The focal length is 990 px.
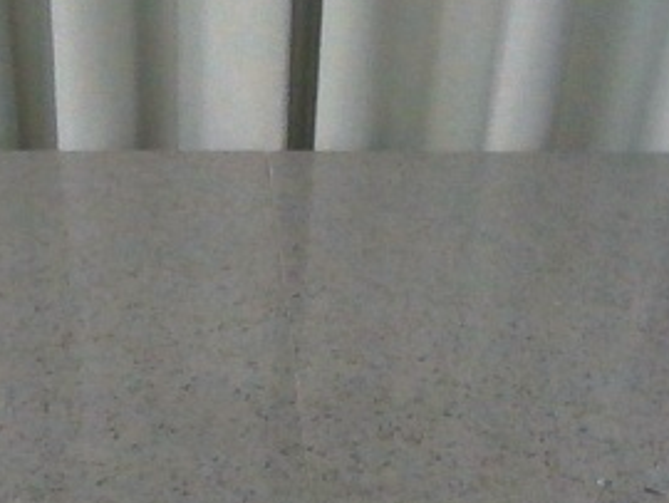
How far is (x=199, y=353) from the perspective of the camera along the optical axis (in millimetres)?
437

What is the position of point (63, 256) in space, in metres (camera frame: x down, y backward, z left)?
(0.002, -0.514, 0.144)

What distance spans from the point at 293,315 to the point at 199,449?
11.5cm

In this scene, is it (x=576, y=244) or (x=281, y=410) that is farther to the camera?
(x=576, y=244)

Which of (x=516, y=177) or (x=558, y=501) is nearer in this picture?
(x=558, y=501)

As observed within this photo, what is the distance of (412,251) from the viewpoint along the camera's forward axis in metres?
0.545

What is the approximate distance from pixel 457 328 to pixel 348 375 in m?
0.069

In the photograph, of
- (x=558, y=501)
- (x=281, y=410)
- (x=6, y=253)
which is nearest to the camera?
(x=558, y=501)

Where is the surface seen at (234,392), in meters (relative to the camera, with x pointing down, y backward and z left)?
(0.059, -0.410, 0.042)

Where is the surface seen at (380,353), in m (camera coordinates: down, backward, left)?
(0.046, -0.450, -0.019)

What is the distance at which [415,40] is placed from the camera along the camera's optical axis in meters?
0.689

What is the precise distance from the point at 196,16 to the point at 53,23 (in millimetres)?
96

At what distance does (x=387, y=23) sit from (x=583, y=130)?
163mm

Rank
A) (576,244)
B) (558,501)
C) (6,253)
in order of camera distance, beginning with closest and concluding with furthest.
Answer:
(558,501) → (6,253) → (576,244)

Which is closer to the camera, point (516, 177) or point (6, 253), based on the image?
point (6, 253)

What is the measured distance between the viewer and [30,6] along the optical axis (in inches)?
25.91

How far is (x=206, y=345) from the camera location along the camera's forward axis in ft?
1.449

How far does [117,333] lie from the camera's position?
0.447 metres

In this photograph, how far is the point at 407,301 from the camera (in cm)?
49.5

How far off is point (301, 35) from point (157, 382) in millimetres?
342

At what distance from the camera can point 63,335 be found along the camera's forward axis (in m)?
0.440

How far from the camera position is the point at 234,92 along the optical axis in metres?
0.681

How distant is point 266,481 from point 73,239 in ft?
0.752
